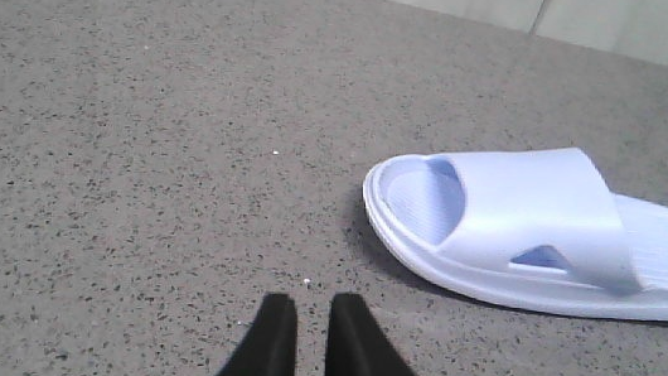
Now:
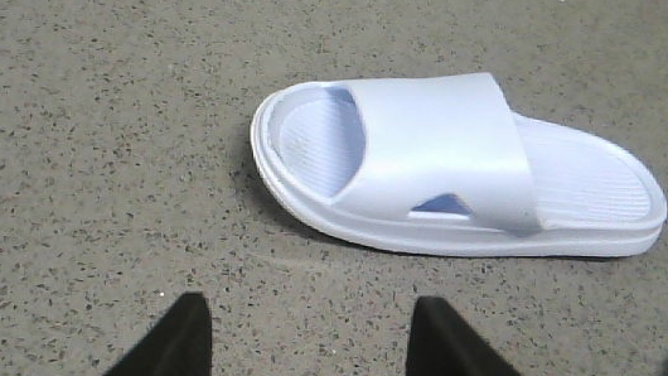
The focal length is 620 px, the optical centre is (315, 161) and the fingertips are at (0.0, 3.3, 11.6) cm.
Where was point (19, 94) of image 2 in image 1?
[174, 159]
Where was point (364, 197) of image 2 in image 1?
[467, 245]
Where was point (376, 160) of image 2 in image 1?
[476, 213]
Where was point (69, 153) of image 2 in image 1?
[212, 205]
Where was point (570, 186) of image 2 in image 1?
[667, 257]
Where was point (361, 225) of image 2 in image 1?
[464, 273]
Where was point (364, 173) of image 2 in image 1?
[466, 223]
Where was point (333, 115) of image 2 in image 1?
[432, 184]
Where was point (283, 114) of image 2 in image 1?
[389, 178]
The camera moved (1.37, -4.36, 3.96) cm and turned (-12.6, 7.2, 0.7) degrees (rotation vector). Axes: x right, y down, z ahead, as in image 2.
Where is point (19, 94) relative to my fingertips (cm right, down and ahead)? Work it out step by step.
In image 1: (174, 159)
Lens distortion: small
Without the rotation = (174, 159) rotated by (12.6, -7.2, -0.7) degrees = (83, 20)
Shift in y = 20 - 94 = -74 px
Pixels from centre = 20 - 161 = -141 px
Depth = (focal length * move down - pixels from centre * move ahead) / shift = (620 * (-4.36) - (-141) * 3.96) / (-74) = (-2703.2 - (-558.36)) / (-74) = -2144.84 / (-74) = 29.0 cm
Right of the camera = (x - centre x) * depth / focal length = (19 - 315) * 29.0 / 620 = -13.8 cm
Down from the camera = (y - centre y) * depth / focal length = (94 - 161) * 29.0 / 620 = -3.1 cm
Offset = (right, down, depth) - fingertips = (-13.8, -3.1, 29.0) - (0.0, 3.3, 11.6) = (-13.8, -6.4, 17.4) cm
Between the fingers? no
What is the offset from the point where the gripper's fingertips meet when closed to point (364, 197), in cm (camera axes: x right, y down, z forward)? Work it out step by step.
In image 1: (467, 245)
Lens distortion: small
Without the rotation = (467, 245) rotated by (12.6, -7.2, -0.7) degrees = (386, 106)
Shift in y = 106 - 197 = -91 px
Pixels from centre = 106 - 161 = -55 px
Depth = (focal length * move down - pixels from centre * move ahead) / shift = (620 * (-4.36) - (-55) * 3.96) / (-91) = (-2703.2 - (-217.8)) / (-91) = -2485.4 / (-91) = 27.3 cm
Right of the camera = (x - centre x) * depth / focal length = (364 - 315) * 27.3 / 620 = 2.2 cm
Down from the camera = (y - centre y) * depth / focal length = (197 - 161) * 27.3 / 620 = 1.6 cm
Offset = (right, down, depth) - fingertips = (2.2, 1.6, 27.3) - (0.0, 3.3, 11.6) = (2.2, -1.7, 15.7) cm
Between the fingers? no
